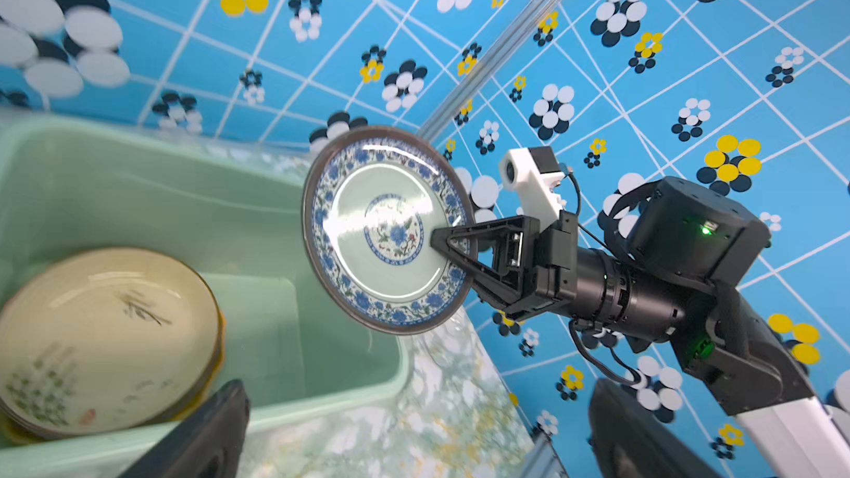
Left or right: where is the plastic bin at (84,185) relative to the jaws?
left
Check the distance from my fingertips to the blue-white patterned plate at (383,189). Measure in mm. Digits only.
193
Along the direction of approach, how far does the cream plate at (105,339) lie ahead of the tips (mm)? Digits only.
199
